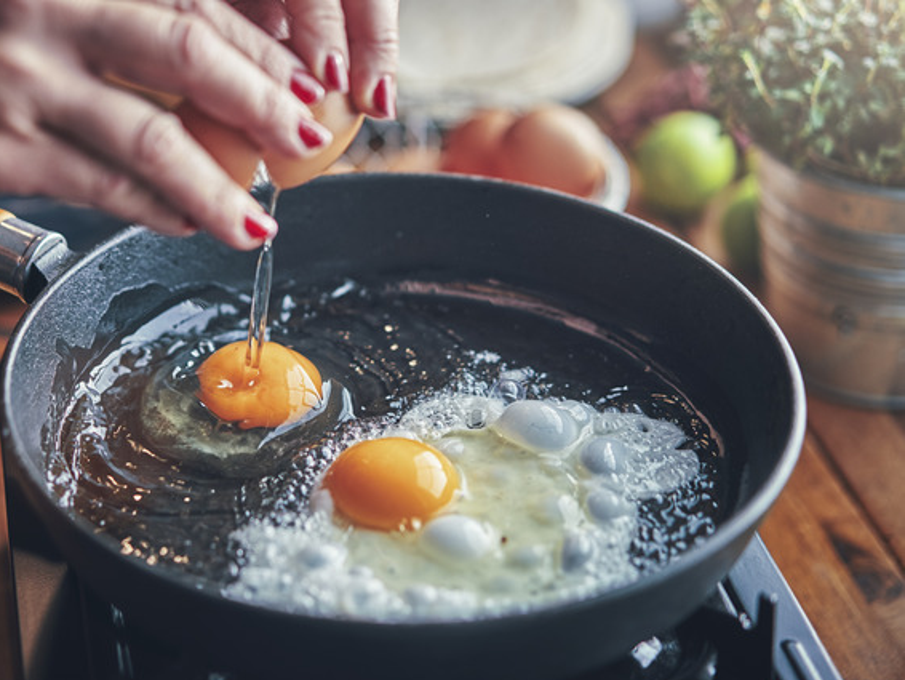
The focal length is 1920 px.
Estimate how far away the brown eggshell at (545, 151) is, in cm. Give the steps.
Endpoints: (498, 151), (607, 151)
Real size: about 5.1 cm
Size in pixels = 607 - 498 = 109 px
Distance = focal length * real size / size in pixels = 1920 * 5.1 / 109 = 89.8 cm
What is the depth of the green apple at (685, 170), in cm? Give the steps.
Endpoints: (685, 110), (685, 216)
Real size: about 5.2 cm
Size in pixels = 216 - 110 = 106 px
Distance = focal length * real size / size in pixels = 1920 * 5.2 / 106 = 94.2 cm
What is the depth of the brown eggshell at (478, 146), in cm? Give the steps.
Endpoints: (441, 169), (514, 113)
Real size: about 4.5 cm
Size in pixels = sqrt((514 - 441)^2 + (169 - 113)^2) = 92 px
Distance = focal length * real size / size in pixels = 1920 * 4.5 / 92 = 93.9 cm
